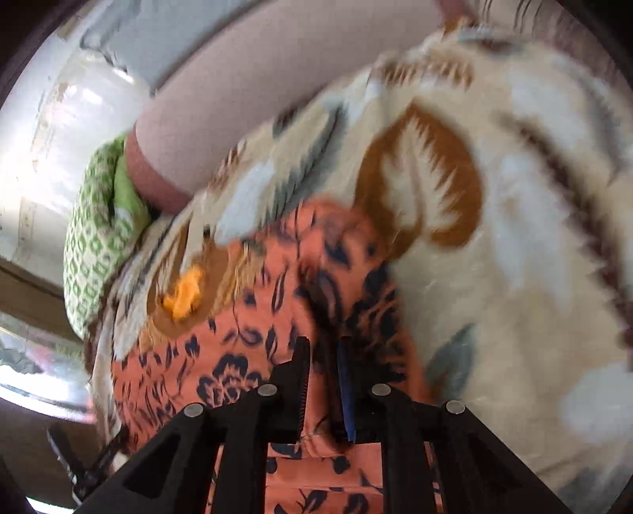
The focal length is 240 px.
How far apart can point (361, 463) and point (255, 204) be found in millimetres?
254

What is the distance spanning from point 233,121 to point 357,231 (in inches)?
13.70

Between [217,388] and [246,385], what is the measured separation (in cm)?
3.6

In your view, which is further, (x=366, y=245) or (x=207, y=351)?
(x=207, y=351)

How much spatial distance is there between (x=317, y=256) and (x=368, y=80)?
10.76 inches

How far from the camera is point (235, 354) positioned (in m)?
0.179

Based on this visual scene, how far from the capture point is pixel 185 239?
13.03 inches

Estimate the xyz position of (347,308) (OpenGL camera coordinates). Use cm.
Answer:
(1.5, -1.6, -13.6)

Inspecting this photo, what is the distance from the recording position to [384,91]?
0.218 m

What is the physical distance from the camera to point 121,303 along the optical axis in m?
0.394

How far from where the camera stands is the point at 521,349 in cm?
9.5

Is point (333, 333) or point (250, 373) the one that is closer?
point (333, 333)

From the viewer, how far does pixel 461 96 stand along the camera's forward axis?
164 millimetres

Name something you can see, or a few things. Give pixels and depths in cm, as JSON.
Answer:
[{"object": "garment", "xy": [245, 339], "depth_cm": 17.9}]

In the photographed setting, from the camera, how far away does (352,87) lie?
0.256 meters

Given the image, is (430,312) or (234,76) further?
(234,76)

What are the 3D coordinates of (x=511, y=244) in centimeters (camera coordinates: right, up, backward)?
(11.7, 2.1, -11.6)

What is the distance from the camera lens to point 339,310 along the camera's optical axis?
0.452ft
